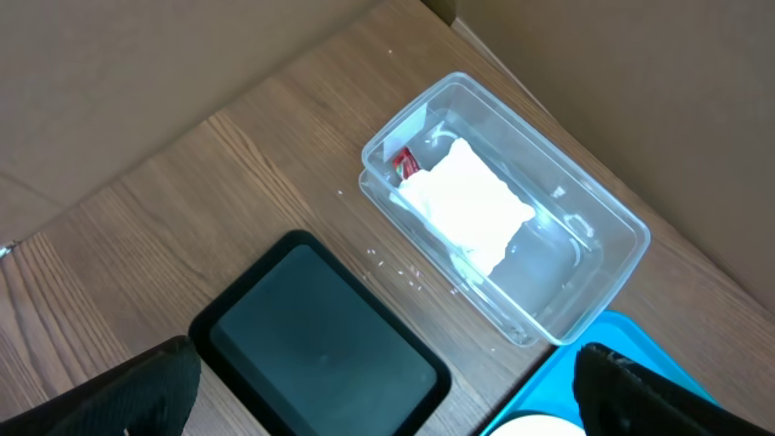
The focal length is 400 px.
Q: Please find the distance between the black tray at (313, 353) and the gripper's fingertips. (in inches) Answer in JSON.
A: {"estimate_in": 16.5}
